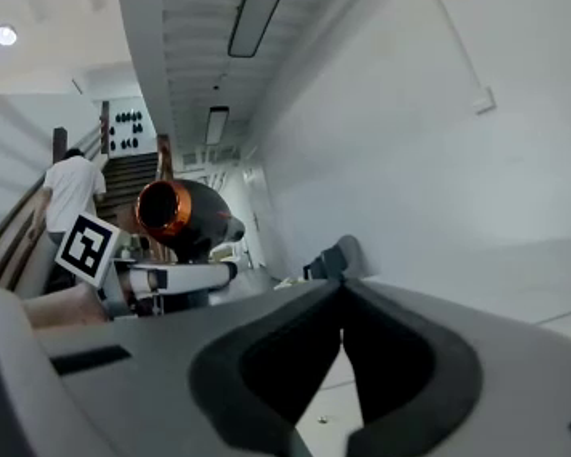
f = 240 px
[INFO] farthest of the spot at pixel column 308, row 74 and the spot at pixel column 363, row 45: the spot at pixel column 308, row 74
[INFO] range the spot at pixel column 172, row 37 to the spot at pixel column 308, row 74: 1.16 m
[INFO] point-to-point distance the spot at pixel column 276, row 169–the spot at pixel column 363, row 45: 1.88 m
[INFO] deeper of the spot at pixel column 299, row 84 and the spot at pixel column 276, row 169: the spot at pixel column 276, row 169
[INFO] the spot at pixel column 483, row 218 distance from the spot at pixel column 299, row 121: 1.72 m
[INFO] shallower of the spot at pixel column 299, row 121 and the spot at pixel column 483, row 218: the spot at pixel column 483, row 218
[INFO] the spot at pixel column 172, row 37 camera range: 1.51 m
